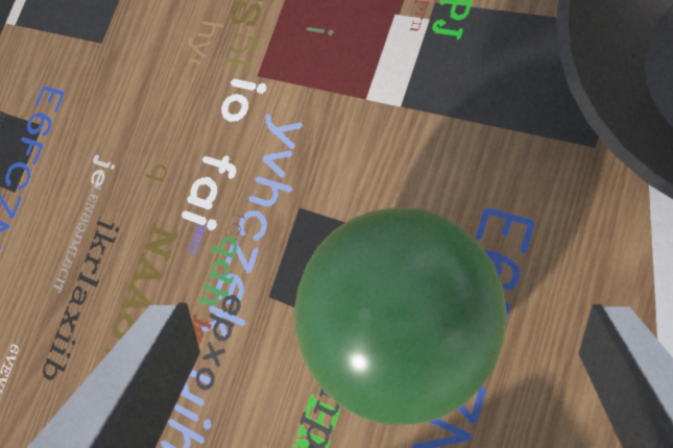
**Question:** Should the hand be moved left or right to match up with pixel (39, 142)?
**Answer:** left

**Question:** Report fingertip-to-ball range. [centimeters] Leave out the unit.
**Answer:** 0.8

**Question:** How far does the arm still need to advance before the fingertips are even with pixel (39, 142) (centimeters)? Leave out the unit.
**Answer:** 14.5

